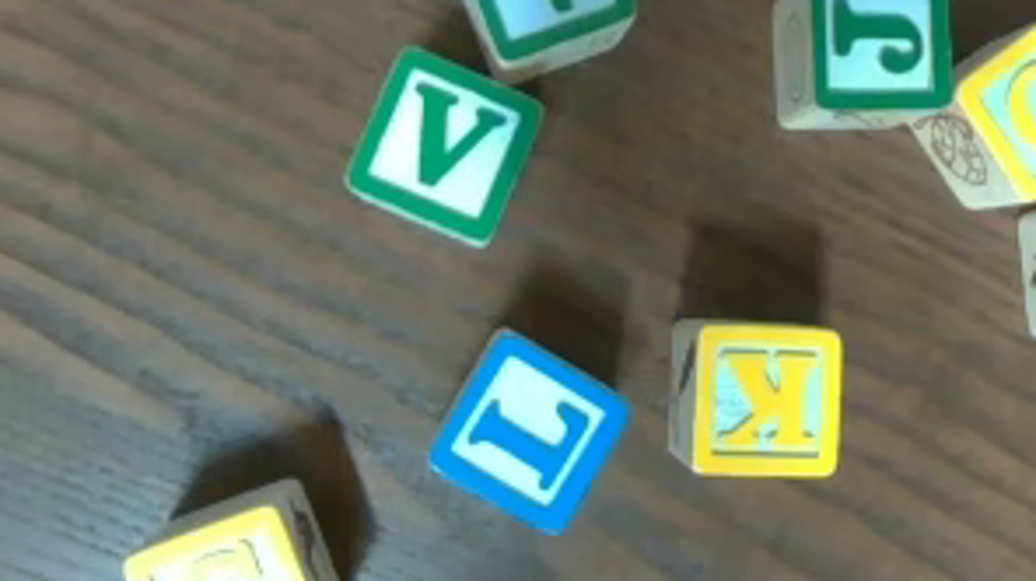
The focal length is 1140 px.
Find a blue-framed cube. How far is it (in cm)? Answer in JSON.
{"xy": [533, 425], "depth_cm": 22.2}
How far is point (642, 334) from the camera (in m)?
0.26
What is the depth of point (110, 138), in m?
0.24
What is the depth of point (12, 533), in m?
0.23
